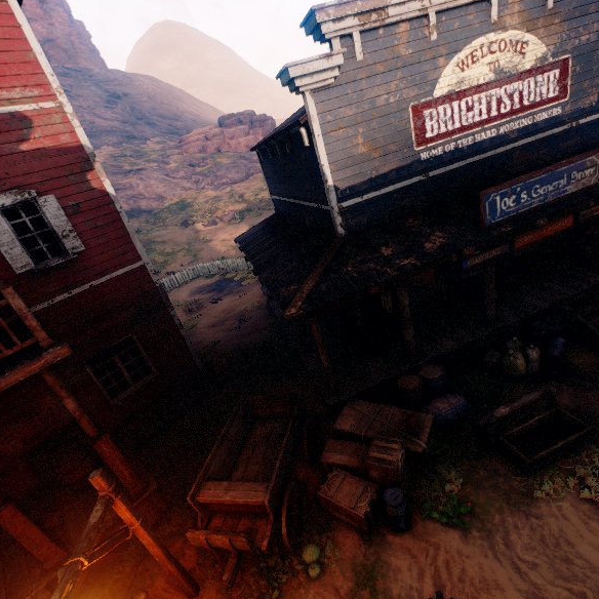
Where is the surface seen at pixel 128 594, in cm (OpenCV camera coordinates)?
(-328, 568, 622)

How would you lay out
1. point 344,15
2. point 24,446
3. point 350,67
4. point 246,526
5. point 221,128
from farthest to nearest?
point 221,128 → point 24,446 → point 350,67 → point 344,15 → point 246,526

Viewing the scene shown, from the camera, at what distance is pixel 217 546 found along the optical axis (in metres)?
5.37

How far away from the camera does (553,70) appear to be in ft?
29.0

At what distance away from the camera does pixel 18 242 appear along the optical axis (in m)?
7.56

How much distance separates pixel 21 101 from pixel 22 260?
346 cm

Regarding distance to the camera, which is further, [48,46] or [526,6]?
[48,46]

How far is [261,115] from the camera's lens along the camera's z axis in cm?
5762

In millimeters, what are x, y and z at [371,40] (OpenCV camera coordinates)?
(1618, -5748, 7439)

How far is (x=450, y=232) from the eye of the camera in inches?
306

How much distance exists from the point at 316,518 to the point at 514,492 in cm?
380

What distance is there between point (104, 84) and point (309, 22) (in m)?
75.3

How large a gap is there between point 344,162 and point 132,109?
71.1m

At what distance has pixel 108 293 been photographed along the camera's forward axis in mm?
8956

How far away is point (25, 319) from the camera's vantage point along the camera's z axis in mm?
5328

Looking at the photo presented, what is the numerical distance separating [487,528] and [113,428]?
369 inches

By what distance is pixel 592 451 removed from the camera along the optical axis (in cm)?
611

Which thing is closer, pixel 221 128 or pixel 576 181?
pixel 576 181

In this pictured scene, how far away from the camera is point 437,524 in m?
5.79

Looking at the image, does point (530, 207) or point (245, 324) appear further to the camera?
point (245, 324)

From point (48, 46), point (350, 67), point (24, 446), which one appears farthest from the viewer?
point (48, 46)

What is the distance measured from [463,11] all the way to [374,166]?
389 cm

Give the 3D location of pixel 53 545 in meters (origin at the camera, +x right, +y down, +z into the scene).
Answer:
(-4.63, 4.65, 6.17)
